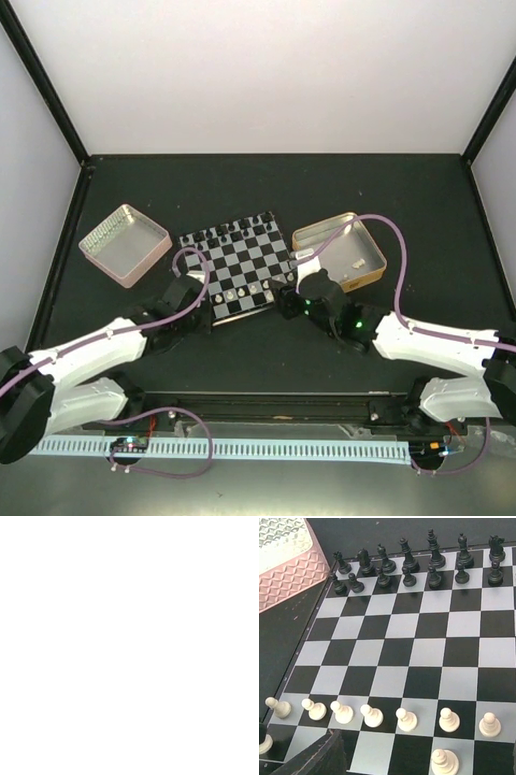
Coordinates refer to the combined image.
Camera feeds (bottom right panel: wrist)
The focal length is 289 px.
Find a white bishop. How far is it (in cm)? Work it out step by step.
Location: (444, 765)
Edges: (431, 764), (459, 764)
Size in the image = 459 − 431 = 28 px
Actual size ≈ 2.0 cm
Distance from the camera = focal length × actual size / size in the image = 289 × 2.0 / 28 = 20.6 cm
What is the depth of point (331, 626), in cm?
32.0
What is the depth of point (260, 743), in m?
0.229
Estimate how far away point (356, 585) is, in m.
0.338
